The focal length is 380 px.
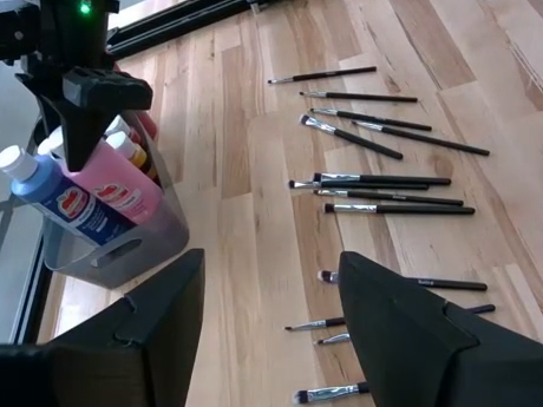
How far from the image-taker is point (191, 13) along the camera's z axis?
690 mm

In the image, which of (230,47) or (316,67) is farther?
(230,47)

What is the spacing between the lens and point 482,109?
1.361 ft

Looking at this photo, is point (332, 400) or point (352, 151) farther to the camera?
point (352, 151)

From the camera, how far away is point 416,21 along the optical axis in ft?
1.686

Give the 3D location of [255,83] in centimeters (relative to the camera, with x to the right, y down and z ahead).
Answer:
(-2.4, -17.1, 54.4)

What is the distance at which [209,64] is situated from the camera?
23.76 inches

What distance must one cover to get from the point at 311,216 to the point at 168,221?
15.1cm

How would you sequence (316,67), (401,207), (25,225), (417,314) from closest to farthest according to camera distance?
(417,314) < (401,207) < (316,67) < (25,225)

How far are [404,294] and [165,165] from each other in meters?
0.468

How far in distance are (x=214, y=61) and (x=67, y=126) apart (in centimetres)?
34.9

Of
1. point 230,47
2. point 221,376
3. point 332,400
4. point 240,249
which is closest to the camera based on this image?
point 332,400

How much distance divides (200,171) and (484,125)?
0.319 meters

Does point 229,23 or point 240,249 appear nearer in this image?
point 240,249

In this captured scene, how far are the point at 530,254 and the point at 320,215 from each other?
180 millimetres

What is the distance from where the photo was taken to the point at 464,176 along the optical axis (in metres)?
0.381

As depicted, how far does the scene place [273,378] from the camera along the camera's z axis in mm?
331

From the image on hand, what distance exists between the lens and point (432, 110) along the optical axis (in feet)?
1.418

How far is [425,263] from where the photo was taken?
34.8cm

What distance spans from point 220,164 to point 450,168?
0.258 meters

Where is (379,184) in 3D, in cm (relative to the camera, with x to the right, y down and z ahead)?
(10.8, -1.9, 39.8)

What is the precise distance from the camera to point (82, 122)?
306 mm

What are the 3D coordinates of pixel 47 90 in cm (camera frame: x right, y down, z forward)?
(-18.7, -9.5, 30.5)
